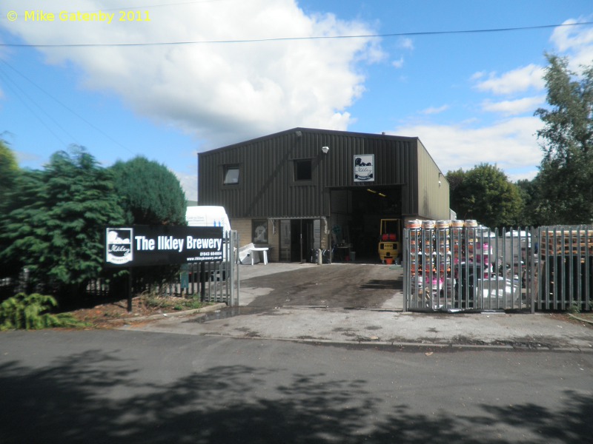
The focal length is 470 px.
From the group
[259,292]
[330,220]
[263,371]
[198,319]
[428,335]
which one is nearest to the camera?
[263,371]

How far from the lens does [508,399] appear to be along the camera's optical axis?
5.09 metres

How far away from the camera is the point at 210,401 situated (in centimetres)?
507

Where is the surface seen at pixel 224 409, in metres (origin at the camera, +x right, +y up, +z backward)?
(-0.73, -1.93, -4.82)

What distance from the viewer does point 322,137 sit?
28.2 m

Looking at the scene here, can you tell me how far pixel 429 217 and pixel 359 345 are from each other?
25119 mm

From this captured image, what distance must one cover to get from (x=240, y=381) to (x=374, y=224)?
3142cm

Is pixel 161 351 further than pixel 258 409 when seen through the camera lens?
Yes

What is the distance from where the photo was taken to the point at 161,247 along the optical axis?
10.8 metres

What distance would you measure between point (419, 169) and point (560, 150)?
23.8 feet

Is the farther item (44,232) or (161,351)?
(44,232)

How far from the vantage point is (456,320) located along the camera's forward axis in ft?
31.6

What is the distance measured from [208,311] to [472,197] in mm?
50917

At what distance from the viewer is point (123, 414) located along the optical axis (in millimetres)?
4715

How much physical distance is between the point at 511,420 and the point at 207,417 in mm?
2922

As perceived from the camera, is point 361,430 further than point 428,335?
No

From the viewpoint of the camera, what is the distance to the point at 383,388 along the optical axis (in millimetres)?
5477

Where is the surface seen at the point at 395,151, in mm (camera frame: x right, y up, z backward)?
(5564, 3980, -26469)

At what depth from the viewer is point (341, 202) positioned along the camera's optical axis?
3153 centimetres

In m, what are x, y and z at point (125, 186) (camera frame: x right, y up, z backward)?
(-3.89, 0.80, -10.71)

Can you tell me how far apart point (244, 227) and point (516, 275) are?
20819mm

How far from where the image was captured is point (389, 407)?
4.86 meters

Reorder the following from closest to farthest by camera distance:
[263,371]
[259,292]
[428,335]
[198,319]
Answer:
[263,371], [428,335], [198,319], [259,292]
